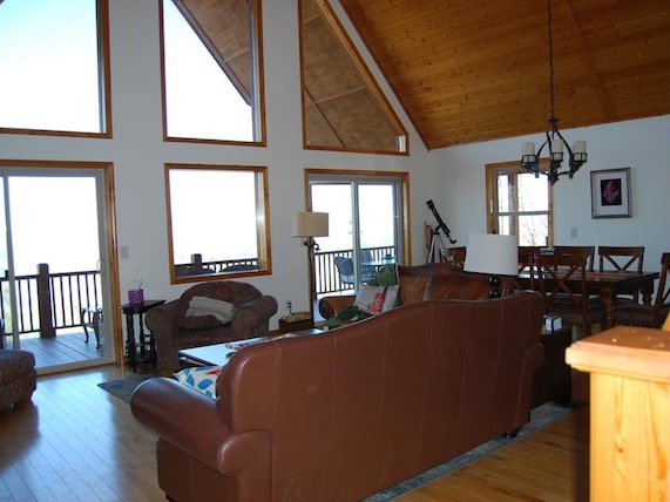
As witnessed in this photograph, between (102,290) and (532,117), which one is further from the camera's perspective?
(532,117)

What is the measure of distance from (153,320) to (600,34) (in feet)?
17.3

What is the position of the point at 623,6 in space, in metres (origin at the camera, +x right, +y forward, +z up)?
(2.78, 5.69, 2.36)

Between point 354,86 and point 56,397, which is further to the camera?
point 354,86

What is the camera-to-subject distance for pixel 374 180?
336 inches

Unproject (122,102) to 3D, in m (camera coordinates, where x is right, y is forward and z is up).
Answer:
(-2.18, 6.18, 1.53)

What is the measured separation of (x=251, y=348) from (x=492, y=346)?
4.89ft

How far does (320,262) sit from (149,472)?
510 cm

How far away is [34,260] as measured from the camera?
5.99 meters

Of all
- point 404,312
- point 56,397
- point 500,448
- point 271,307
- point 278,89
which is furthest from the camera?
point 278,89

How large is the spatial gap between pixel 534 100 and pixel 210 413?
6.35 metres

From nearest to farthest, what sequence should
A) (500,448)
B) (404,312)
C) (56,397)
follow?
(404,312)
(500,448)
(56,397)

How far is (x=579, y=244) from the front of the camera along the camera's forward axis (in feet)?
24.8

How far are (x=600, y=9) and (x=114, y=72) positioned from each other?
16.1ft

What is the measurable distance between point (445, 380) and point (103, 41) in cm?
508

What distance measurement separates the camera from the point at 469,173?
875cm

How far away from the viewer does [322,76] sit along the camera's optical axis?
7.89 metres

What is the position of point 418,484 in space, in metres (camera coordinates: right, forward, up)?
(0.43, 3.06, -1.20)

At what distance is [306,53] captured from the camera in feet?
25.3

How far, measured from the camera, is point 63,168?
5.87 meters

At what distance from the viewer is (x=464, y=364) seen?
2958 millimetres

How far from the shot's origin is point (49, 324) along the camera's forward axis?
23.1 ft

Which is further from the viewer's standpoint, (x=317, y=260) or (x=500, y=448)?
(x=317, y=260)
